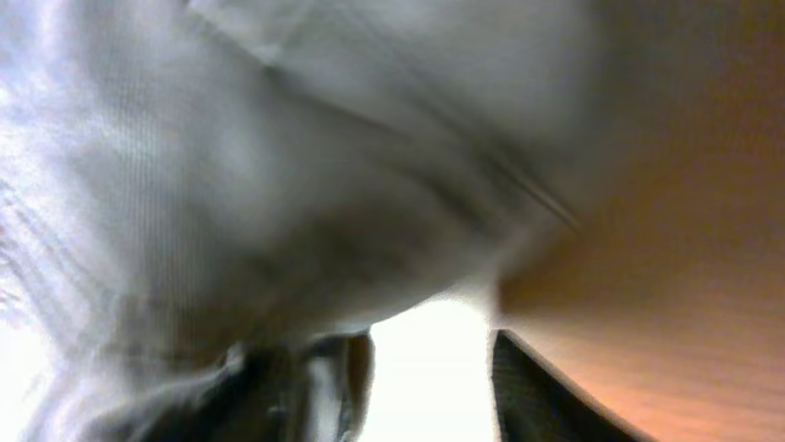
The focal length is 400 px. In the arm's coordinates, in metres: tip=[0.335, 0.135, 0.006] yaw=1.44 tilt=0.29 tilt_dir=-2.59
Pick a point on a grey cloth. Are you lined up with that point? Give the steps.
Grey cloth: pixel (285, 160)
Where the gripper would land: (401, 327)
Gap right in the image: about -0.032 m
Gap up in the image: about 0.047 m
Image right, in the arm's axes = (cos(yaw), sin(yaw)) = (cos(1.44), sin(1.44)) = (0.130, 0.991)
Image up, in the arm's axes = (-sin(yaw), cos(yaw)) = (-0.991, 0.130)
Move = gap right * image right + gap up * image up = -0.032 * (0.130, 0.991) + 0.047 * (-0.991, 0.130) = (-0.051, -0.026) m
New position = tip + move = (0.335, 0.135) + (-0.051, -0.026) = (0.284, 0.109) m
Length of the move = sqrt((-0.051)^2 + (-0.026)^2) = 0.057 m
Lined up (within 0.02 m)? 0.057 >= 0.02, so no
